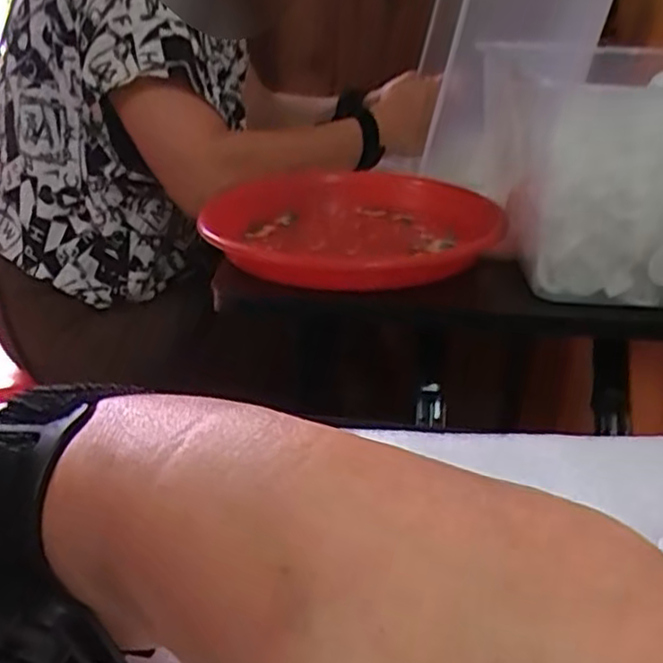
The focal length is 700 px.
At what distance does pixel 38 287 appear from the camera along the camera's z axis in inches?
30.66

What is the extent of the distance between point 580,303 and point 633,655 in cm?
40.5

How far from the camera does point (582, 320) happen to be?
1.562 ft

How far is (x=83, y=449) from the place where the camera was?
14.3 centimetres

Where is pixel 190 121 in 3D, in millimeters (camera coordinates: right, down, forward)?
(-130, -194, 648)

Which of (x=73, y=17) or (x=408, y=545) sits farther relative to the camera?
(x=73, y=17)

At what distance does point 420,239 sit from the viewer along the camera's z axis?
589mm

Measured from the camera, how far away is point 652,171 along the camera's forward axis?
0.422 m

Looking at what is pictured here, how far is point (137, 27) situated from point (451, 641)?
2.166 ft

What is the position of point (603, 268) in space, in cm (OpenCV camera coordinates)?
(18.3, -4.3, 47.3)

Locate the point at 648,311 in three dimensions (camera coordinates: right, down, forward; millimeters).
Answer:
(212, -14, 472)

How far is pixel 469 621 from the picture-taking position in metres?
0.102

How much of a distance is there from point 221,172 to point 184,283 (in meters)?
0.218

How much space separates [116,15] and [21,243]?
0.908ft

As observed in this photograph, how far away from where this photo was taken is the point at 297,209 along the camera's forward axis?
0.642 meters

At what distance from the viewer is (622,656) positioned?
0.097 meters

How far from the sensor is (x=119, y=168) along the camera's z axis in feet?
2.354

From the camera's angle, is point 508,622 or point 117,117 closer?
point 508,622

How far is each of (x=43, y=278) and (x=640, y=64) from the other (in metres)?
0.628

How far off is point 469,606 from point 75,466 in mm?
82

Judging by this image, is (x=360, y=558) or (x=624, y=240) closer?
(x=360, y=558)

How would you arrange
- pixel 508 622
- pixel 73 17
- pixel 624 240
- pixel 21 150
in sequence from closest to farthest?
1. pixel 508 622
2. pixel 624 240
3. pixel 73 17
4. pixel 21 150

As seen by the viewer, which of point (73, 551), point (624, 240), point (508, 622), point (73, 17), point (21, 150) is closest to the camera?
point (508, 622)
